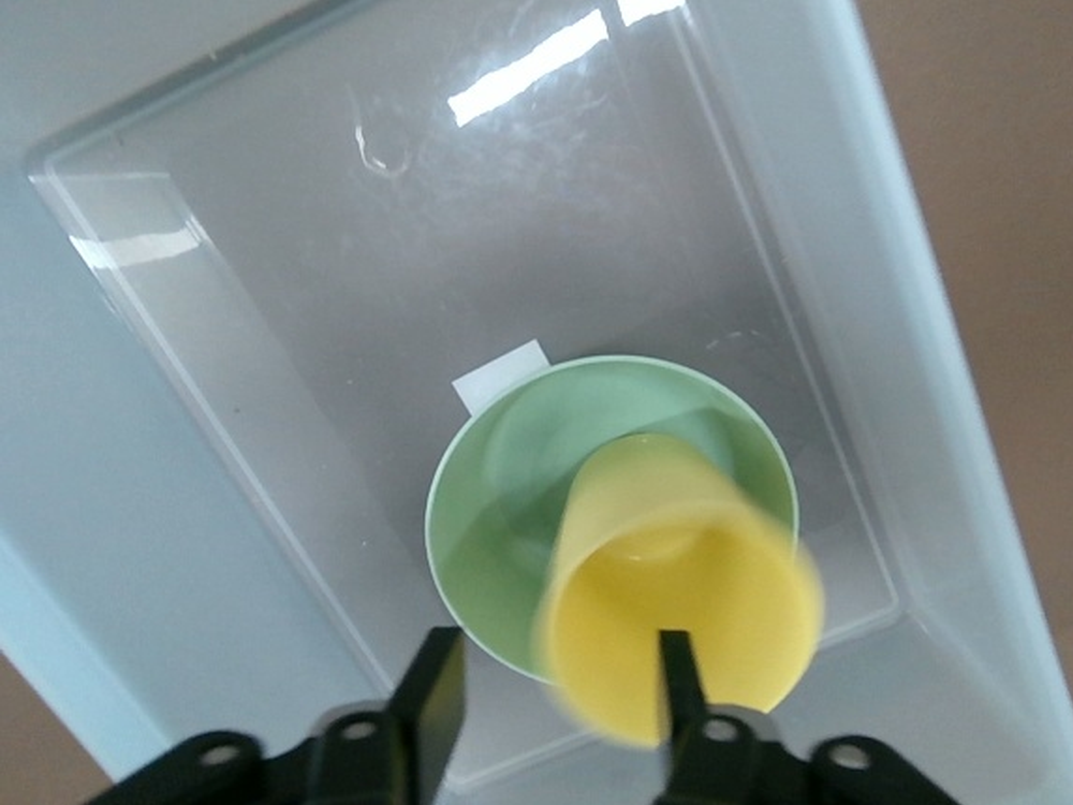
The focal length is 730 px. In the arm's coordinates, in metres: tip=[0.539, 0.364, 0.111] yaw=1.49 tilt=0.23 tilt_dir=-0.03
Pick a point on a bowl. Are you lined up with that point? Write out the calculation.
Bowl: at (491, 500)
Spot straight below the gripper: (565, 582)
Gap right in the image ~ -0.032 m
Gap up in the image ~ -0.016 m (as if seen from straight overhead; perspective puts the point's pixel above the landing spot)
Image right, in the arm's axes = (cos(yaw), sin(yaw)) = (cos(1.49), sin(1.49)) = (0.081, 0.997)
Image up, in the arm's axes = (-sin(yaw), cos(yaw)) = (-0.997, 0.081)
Move = gap right * image right + gap up * image up = -0.032 * (0.081, 0.997) + (-0.016) * (-0.997, 0.081) = (0.013, -0.033) m
Goal = tip + move = (0.539, 0.364) + (0.013, -0.033) = (0.552, 0.331) m
Distance to move = sqrt(0.013**2 + (-0.033)**2) = 0.035 m
Lined up (within 0.02 m)? 0.035 >= 0.02, so no
